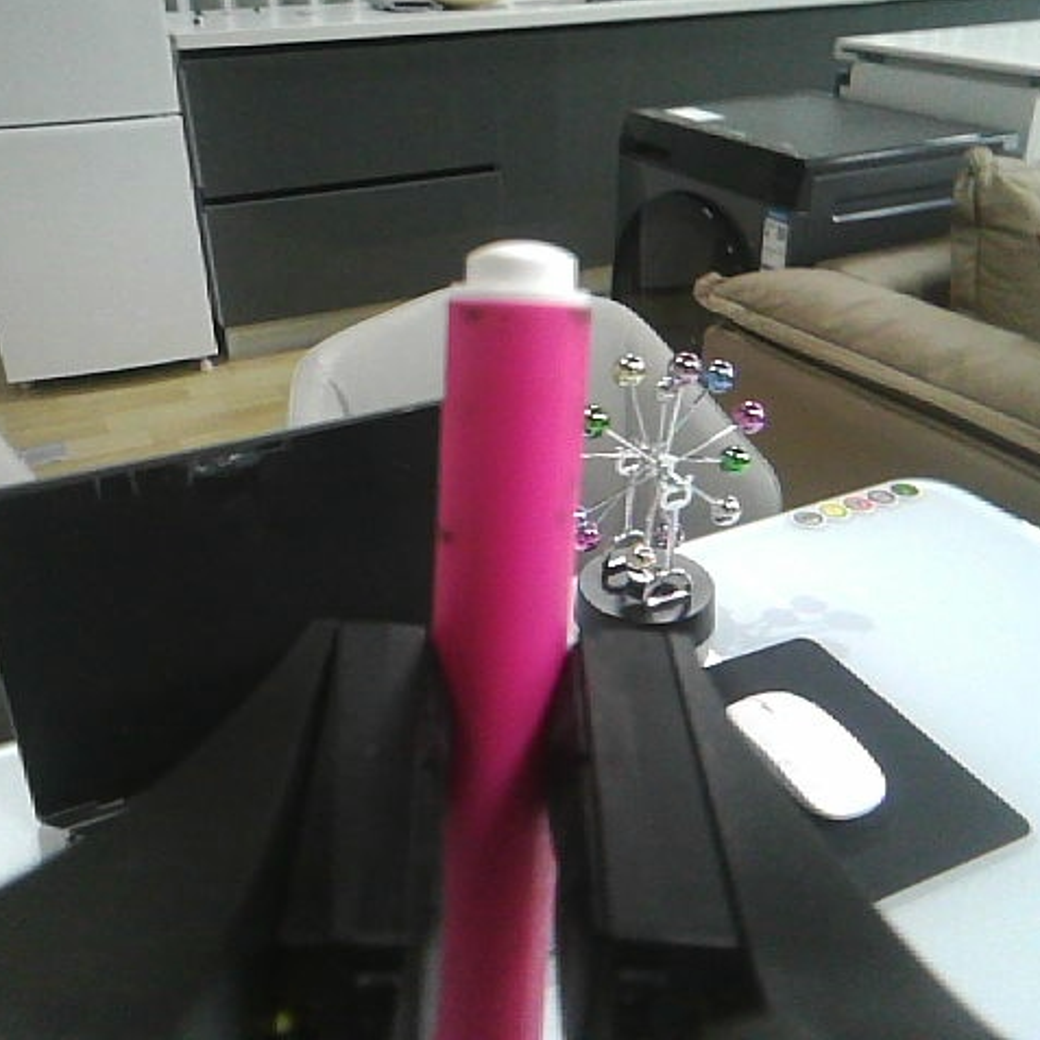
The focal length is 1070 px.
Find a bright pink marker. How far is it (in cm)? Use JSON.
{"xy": [520, 315], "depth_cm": 9.8}
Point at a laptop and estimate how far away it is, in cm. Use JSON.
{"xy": [144, 587], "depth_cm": 62.3}
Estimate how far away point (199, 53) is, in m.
2.971
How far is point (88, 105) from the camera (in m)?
2.829
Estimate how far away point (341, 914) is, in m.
0.074
